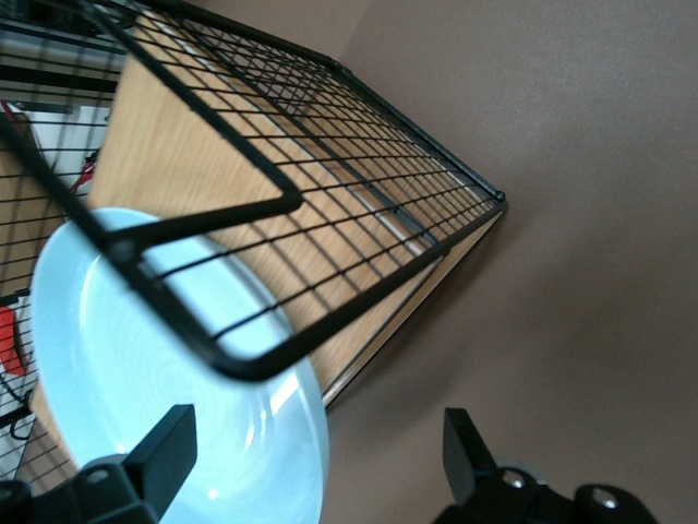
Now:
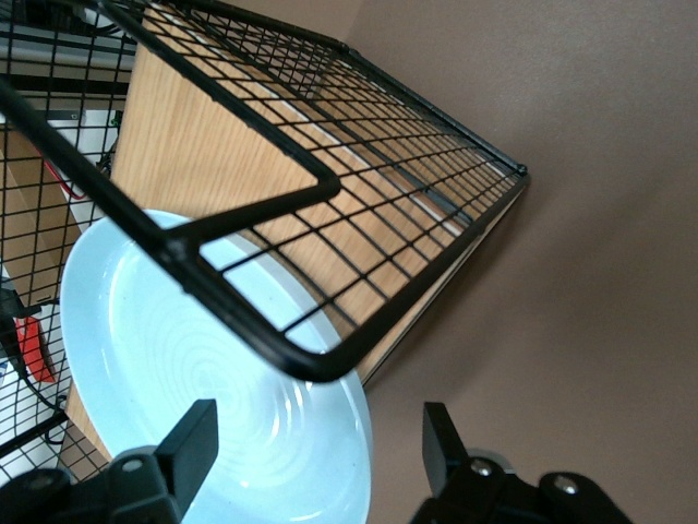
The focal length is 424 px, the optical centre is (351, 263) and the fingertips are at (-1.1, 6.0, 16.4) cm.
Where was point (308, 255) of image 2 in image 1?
[262, 263]
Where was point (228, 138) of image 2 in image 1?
[209, 145]
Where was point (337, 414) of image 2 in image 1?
[295, 423]
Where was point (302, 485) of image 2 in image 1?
[260, 493]
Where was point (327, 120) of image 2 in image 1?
[305, 136]
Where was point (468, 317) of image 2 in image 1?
[441, 337]
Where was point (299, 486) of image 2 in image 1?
[256, 494]
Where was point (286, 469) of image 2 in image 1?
[244, 477]
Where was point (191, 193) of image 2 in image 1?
[170, 195]
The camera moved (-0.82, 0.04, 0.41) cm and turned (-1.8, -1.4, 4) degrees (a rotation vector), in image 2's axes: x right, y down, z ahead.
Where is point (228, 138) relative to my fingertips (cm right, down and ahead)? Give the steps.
Match in image 1: (209, 145)
Lens distortion: small
Corrected for the turn = (209, 145) rotated by (1.8, 1.4, -4) degrees = (211, 141)
Shift in x = 211 - 228 = -17 px
Pixels from centre = 211 - 351 = -140 px
Depth = (focal length × move right - pixels from centre × move ahead) / shift = (424 × (-0.82) - (-140) × 0.41) / (-17) = (-347.68 - (-57.4)) / (-17) = -290.28 / (-17) = 17.1 cm
Right of the camera = (x - centre x) × depth / focal length = (228 - 351) × 17.1 / 424 = -5.0 cm
Down from the camera = (y - centre y) × depth / focal length = (138 - 263) × 17.1 / 424 = -5.0 cm
From the fingertips = (right, down, depth) - fingertips = (-5.0, -5.0, 17.1) - (-1.1, 6.0, 16.4) = (-3.9, -11.0, 0.7) cm
Would the fingertips close on that exact spot? no
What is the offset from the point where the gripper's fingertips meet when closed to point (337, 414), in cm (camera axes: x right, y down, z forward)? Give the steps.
Match in image 1: (295, 423)
Lens distortion: small
Corrected for the turn = (295, 423) rotated by (1.8, 1.4, -4) degrees = (317, 411)
Shift in x = 317 - 337 = -20 px
Pixels from centre = 317 - 351 = -34 px
Depth = (focal length × move right - pixels from centre × move ahead) / shift = (424 × (-0.82) - (-34) × 0.41) / (-20) = (-347.68 - (-13.94)) / (-20) = -333.74 / (-20) = 16.7 cm
Right of the camera = (x - centre x) × depth / focal length = (337 - 351) × 16.7 / 424 = -0.6 cm
Down from the camera = (y - centre y) × depth / focal length = (414 - 263) × 16.7 / 424 = 5.9 cm
From the fingertips = (right, down, depth) - fingertips = (-0.6, 5.9, 16.7) - (-1.1, 6.0, 16.4) = (0.5, -0.1, 0.3) cm
Would the fingertips close on that exact spot? yes
